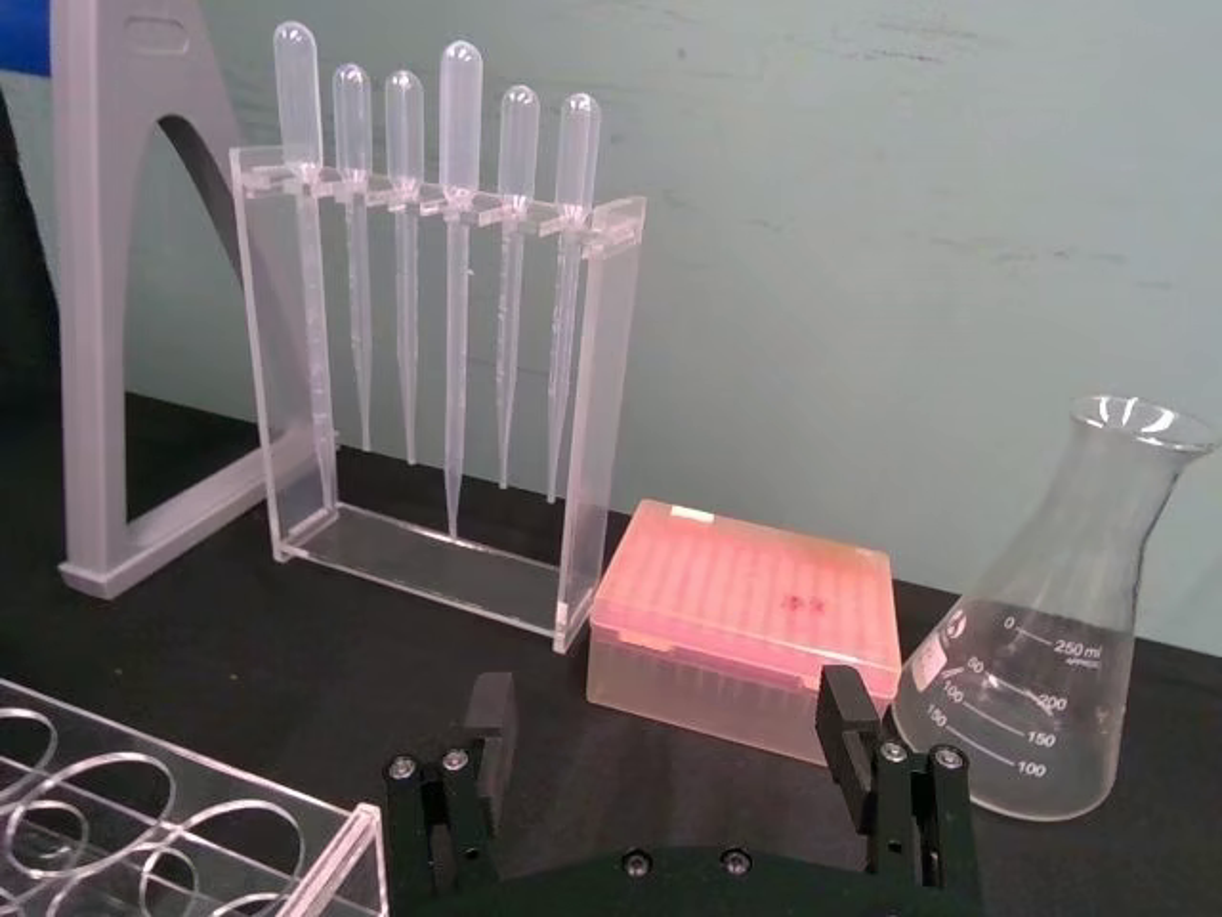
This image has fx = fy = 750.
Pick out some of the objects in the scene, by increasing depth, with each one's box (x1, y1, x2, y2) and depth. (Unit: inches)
plastic transfer pipette: [439, 42, 483, 537]; 10.1 in
plastic transfer pipette: [496, 86, 540, 489]; 10.2 in
plastic transfer pipette: [548, 94, 601, 502]; 10.3 in
glass erlenmeyer flask: [894, 395, 1216, 821]; 10.6 in
plastic transfer pipette: [386, 71, 424, 464]; 10.6 in
plastic transfer pipette: [273, 21, 336, 506]; 10.9 in
plastic transfer pipette: [332, 63, 372, 451]; 10.9 in
gray plastic stand: [52, 0, 263, 598]; 11.1 in
pink pipette tip box: [588, 501, 901, 762]; 11.3 in
clear acrylic tube rack: [231, 23, 645, 651]; 11.9 in
clear acrylic pipette stand: [231, 147, 645, 651]; 15.0 in

